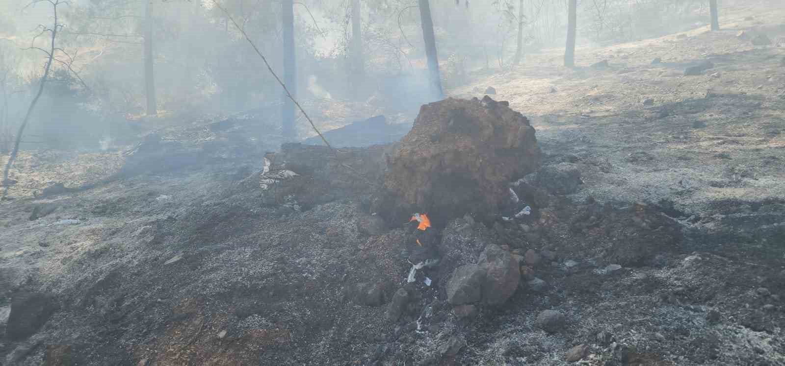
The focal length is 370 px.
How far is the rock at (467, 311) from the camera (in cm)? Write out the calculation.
Opposite edges: (453, 313), (478, 309)
True span ≈ 22.1 cm
Span in pixels = sqrt((478 - 453)^2 + (313 - 309)^2) = 25 px
Depth = focal length * true span / span in pixels = 370 * 22.1 / 25 = 327.1 cm
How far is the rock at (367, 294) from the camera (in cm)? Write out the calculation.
Opposite edges: (354, 295), (384, 294)
True span ≈ 30.8 cm
Span in pixels = sqrt((384 - 354)^2 + (295 - 294)^2) = 30 px
Depth = focal length * true span / span in pixels = 370 * 30.8 / 30 = 379.9 cm
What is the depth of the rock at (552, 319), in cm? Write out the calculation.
Opposite edges: (535, 321), (566, 321)
True span ≈ 24.1 cm
Span in pixels = 566 - 535 = 31 px
Depth = focal length * true span / span in pixels = 370 * 24.1 / 31 = 287.6 cm
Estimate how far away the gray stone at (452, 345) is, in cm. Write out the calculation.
Opposite edges: (443, 355), (462, 336)
True span ≈ 20.9 cm
Span in pixels = sqrt((462 - 443)^2 + (355 - 336)^2) = 27 px
Depth = focal length * true span / span in pixels = 370 * 20.9 / 27 = 286.4 cm
